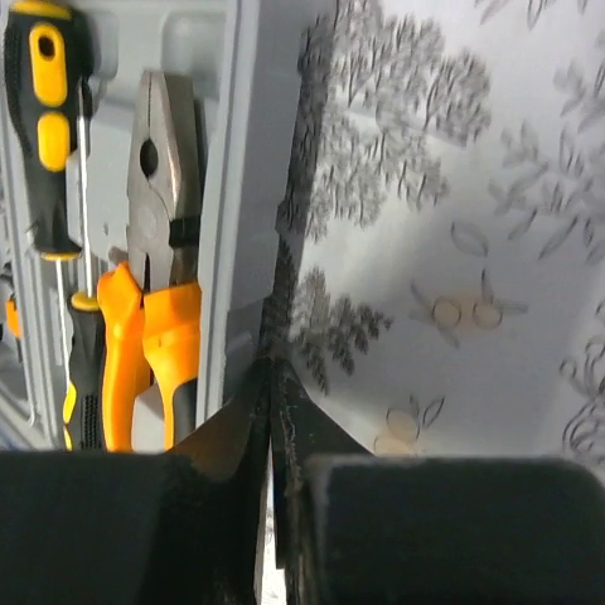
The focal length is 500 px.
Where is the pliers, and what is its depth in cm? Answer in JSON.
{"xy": [150, 299], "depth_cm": 14.2}
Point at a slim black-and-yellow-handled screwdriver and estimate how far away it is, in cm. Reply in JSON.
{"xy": [86, 359], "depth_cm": 18.8}
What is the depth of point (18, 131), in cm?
16.6
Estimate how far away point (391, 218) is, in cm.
11.6
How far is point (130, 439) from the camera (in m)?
0.180
